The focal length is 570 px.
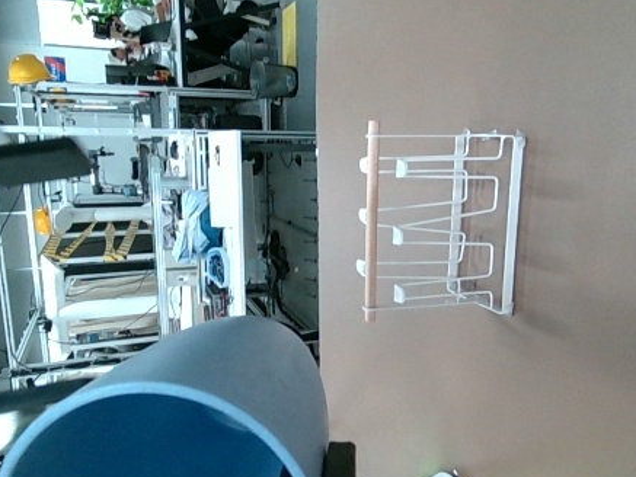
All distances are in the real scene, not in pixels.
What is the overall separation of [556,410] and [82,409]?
2.037 feet

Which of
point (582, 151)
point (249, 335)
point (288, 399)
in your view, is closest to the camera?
point (288, 399)

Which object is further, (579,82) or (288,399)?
(579,82)

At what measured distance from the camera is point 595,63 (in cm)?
57.1

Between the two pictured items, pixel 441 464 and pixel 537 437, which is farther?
pixel 441 464

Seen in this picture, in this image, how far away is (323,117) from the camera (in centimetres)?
135.8

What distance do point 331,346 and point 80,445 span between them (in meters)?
1.273

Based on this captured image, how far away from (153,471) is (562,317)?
0.559m

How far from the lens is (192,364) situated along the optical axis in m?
0.146

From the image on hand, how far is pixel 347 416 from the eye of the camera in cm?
132.8

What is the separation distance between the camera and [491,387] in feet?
2.531

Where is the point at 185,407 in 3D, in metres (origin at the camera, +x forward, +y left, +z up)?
(0.217, 0.050, -0.065)

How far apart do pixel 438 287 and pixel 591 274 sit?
30.9 cm

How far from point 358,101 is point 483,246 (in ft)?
1.662

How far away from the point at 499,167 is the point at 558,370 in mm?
267

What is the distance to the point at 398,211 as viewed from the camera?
0.990 meters

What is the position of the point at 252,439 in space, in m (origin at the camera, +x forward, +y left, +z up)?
(0.231, 0.027, -0.083)

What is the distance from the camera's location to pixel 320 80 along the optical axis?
136.2 centimetres

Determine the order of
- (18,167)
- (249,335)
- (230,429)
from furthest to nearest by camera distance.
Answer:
(18,167) > (230,429) > (249,335)

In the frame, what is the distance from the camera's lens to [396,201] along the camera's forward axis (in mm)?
994

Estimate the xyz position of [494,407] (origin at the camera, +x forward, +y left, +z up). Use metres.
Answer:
(0.766, -0.248, -0.239)

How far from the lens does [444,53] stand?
84.6 centimetres
